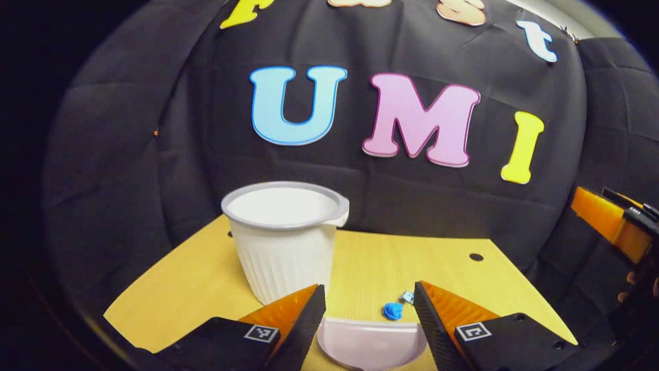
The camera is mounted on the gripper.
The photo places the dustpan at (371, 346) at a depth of 29.0 centimetres.
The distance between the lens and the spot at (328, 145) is 63.9 centimetres.
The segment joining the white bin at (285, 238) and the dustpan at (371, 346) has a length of 28.3 centimetres.
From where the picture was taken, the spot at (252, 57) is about 54.7 centimetres away.
